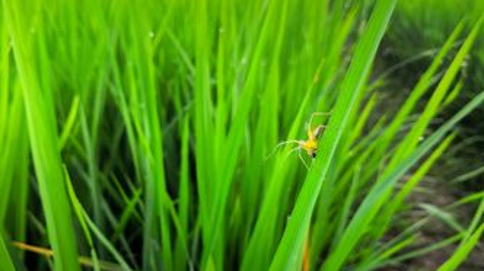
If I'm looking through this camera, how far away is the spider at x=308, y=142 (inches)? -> 12.2in
